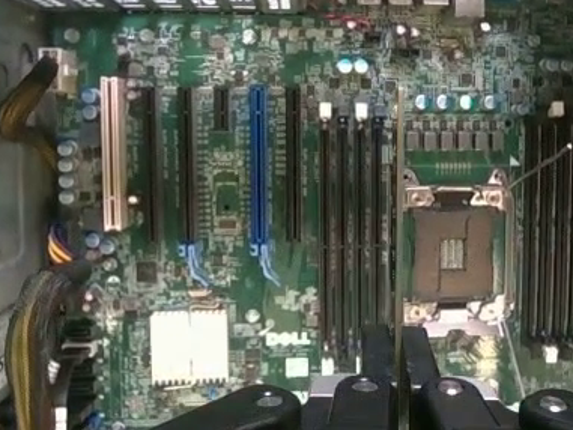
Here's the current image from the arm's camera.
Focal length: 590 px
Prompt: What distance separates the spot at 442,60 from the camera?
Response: 0.343 metres

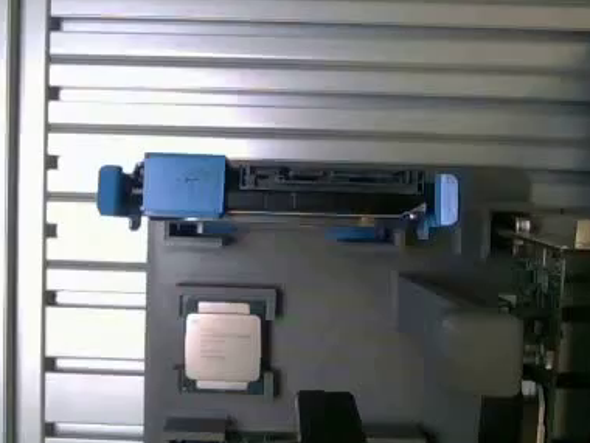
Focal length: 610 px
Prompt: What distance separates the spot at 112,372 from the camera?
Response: 0.360 metres

